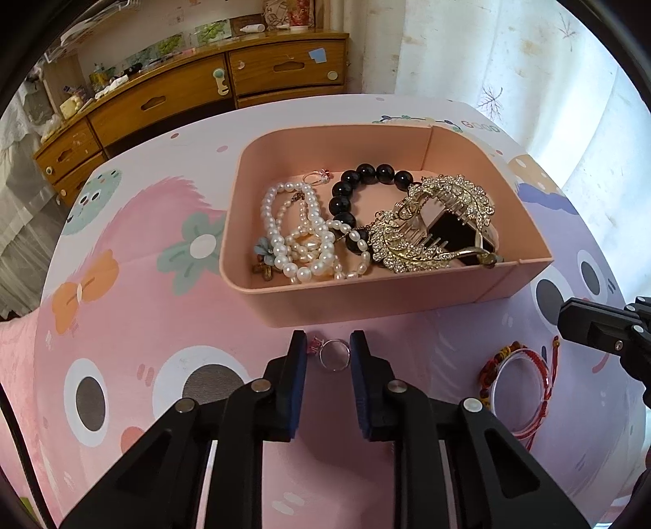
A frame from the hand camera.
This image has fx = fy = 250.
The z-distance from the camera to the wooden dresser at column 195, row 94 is 51.2 centimetres.
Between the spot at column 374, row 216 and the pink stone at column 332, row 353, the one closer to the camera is the pink stone at column 332, row 353.
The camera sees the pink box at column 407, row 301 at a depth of 12.0 centimetres.
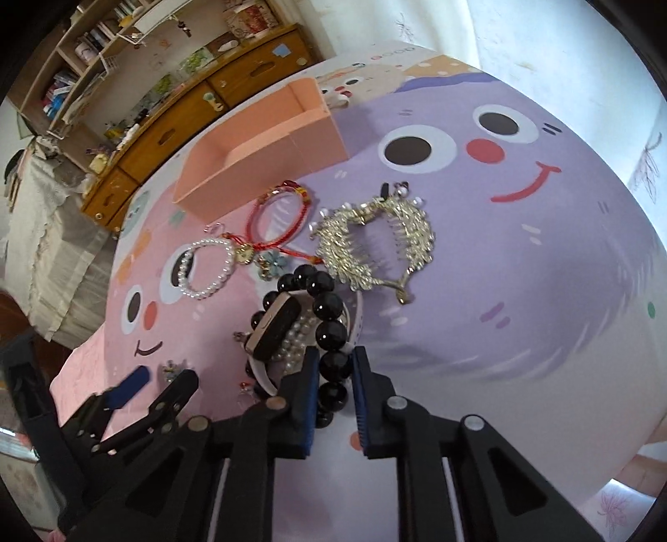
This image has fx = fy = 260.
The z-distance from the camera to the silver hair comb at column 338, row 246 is 16.0 centimetres.
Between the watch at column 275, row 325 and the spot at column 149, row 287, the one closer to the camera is the watch at column 275, row 325.
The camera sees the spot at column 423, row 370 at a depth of 12.7 centimetres.
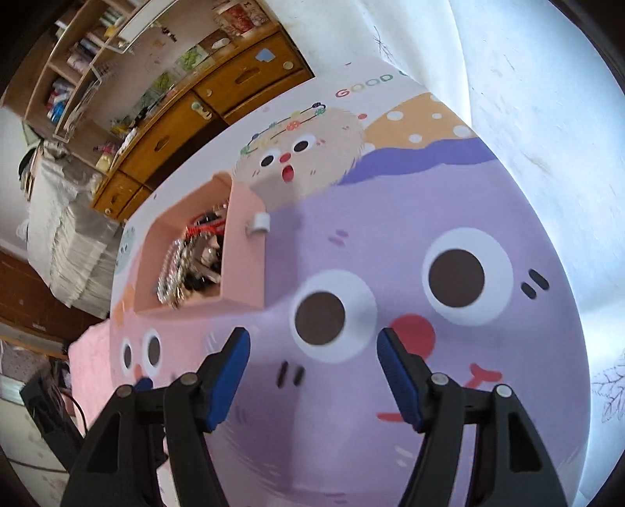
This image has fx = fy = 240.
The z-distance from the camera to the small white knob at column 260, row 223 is 18.6 centimetres.
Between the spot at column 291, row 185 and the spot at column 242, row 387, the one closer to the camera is the spot at column 242, row 387.
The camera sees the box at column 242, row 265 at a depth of 18.2 centimetres.
